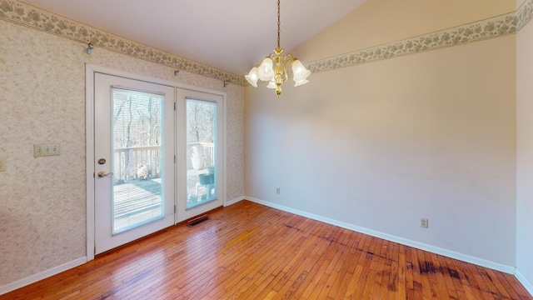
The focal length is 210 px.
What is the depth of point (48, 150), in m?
2.002
